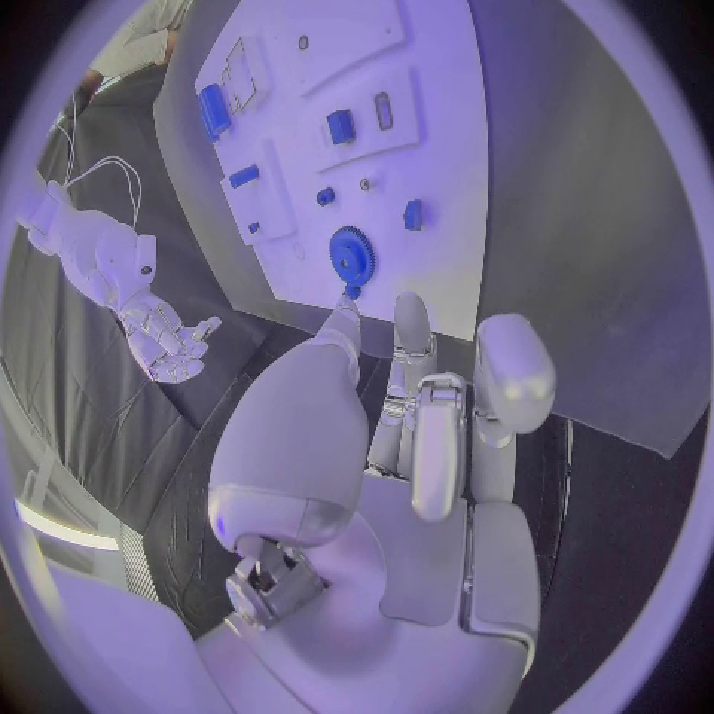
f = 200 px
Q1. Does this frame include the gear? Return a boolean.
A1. True

